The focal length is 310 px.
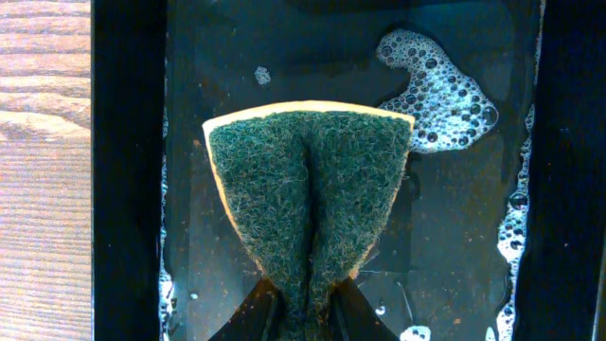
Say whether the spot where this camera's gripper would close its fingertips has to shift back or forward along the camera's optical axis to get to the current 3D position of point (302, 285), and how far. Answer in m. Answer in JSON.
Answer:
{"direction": "back", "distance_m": 0.019}

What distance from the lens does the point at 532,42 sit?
0.432 ft

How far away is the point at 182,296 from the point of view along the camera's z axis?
16.3 cm

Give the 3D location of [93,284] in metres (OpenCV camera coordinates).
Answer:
(-0.086, 0.046, 0.123)

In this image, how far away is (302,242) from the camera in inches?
3.08

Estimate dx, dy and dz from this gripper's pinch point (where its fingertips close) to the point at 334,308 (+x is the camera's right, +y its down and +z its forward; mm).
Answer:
(8, -2, -25)

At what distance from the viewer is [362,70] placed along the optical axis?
143 millimetres

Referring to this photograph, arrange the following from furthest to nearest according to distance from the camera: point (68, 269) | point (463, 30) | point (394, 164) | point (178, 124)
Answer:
point (68, 269)
point (178, 124)
point (463, 30)
point (394, 164)

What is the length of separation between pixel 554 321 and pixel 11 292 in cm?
28.3

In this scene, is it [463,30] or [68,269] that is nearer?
[463,30]

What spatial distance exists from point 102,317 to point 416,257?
0.140m

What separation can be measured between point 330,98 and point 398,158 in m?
0.072

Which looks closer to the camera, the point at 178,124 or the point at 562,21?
the point at 562,21

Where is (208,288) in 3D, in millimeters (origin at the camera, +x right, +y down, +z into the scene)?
(-51, 62, 162)

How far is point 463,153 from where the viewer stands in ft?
0.454

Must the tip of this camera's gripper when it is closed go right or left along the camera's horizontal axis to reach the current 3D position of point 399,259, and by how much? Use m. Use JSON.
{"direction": "right", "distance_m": 0.045}

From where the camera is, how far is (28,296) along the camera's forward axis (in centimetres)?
18.3

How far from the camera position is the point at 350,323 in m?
0.061

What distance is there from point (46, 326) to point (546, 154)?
28.0 centimetres

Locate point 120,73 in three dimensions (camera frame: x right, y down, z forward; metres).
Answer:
(-0.077, -0.041, 0.127)

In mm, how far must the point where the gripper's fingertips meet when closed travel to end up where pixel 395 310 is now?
76

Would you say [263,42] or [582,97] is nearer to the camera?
[582,97]

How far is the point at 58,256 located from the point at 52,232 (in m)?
0.014

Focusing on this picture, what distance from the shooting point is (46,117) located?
0.172 m

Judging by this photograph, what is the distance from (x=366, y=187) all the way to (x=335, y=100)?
0.246 ft

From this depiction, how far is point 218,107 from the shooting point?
0.505 feet

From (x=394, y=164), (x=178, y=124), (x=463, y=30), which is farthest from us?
(x=178, y=124)
